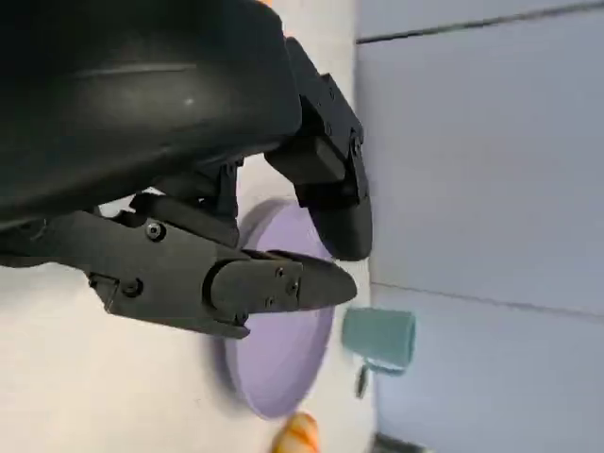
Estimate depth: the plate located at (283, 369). The plate located at (283, 369) sits about 14.7 inches away.
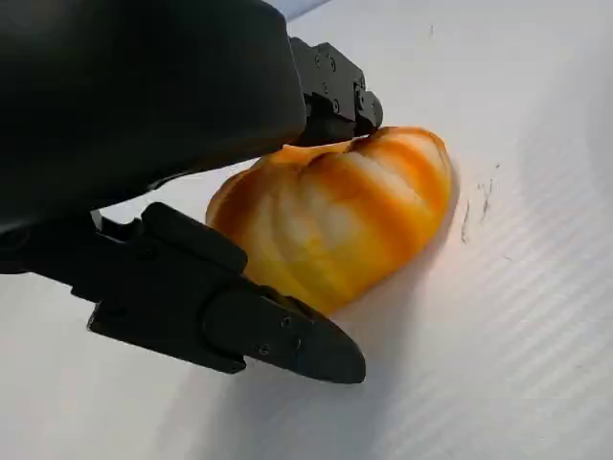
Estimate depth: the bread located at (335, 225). The bread located at (335, 225) sits about 4.9 inches away.
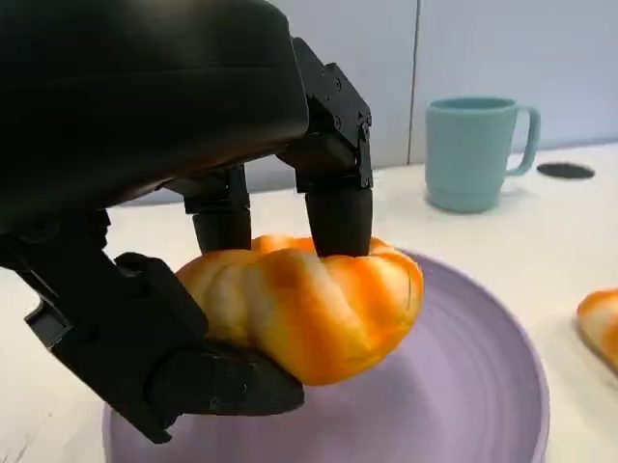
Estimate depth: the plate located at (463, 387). The plate located at (463, 387) sits about 7.2 inches away.
